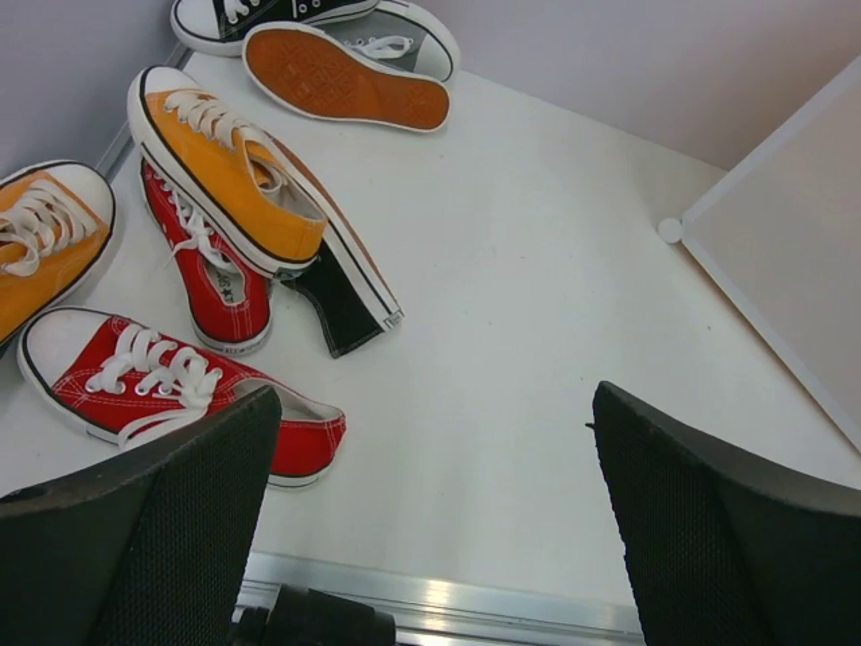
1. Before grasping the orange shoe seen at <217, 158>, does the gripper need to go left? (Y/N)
Y
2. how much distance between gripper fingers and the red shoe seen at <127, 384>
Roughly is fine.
About 33 cm.
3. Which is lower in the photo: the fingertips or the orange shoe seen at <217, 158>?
The fingertips.
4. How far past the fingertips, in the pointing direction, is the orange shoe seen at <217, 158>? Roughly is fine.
Approximately 31 cm.
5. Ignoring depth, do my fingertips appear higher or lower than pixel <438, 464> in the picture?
Higher.
